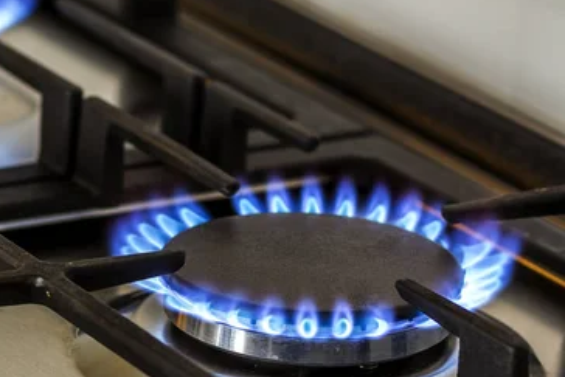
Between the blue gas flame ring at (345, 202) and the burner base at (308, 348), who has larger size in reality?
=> the blue gas flame ring
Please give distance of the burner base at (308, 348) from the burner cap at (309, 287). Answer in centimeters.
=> about 2.3cm
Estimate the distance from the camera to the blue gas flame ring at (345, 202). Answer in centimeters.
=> about 101.6cm
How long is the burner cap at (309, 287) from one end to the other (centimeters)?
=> about 9.6cm
